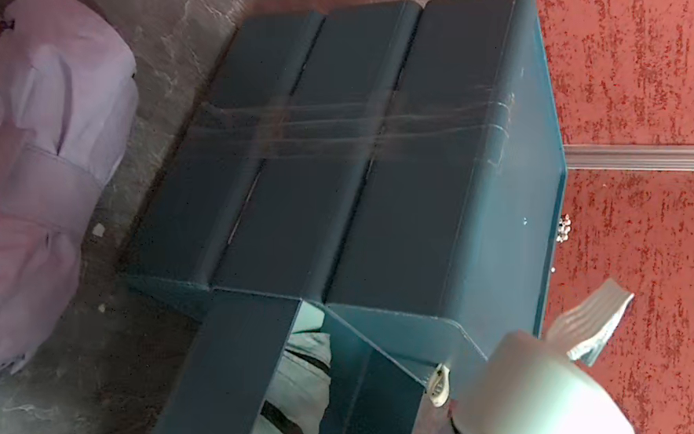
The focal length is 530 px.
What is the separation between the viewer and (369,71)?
1.095ft

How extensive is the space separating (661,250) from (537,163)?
652 mm

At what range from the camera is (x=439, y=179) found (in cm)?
26.8

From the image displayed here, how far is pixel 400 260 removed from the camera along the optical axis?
256 mm

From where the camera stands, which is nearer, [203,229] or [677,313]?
[203,229]

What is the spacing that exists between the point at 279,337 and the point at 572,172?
2.880 feet

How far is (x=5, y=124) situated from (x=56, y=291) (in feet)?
0.229

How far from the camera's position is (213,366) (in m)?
0.288

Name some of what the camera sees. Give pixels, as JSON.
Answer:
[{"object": "pale handle", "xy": [548, 416]}]

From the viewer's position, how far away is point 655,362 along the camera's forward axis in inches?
30.06

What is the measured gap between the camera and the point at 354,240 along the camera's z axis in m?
0.274

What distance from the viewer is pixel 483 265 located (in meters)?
0.261

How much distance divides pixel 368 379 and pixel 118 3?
293 millimetres

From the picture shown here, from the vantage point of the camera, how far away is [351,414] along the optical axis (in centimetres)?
43.1

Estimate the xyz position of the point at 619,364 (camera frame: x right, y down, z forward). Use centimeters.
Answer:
(45.2, 23.0, 79.2)

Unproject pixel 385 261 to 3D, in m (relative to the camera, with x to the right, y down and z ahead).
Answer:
(0.021, 0.021, 0.260)

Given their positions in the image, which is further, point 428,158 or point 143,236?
point 143,236

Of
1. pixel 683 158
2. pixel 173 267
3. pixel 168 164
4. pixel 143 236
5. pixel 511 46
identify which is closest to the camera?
pixel 511 46
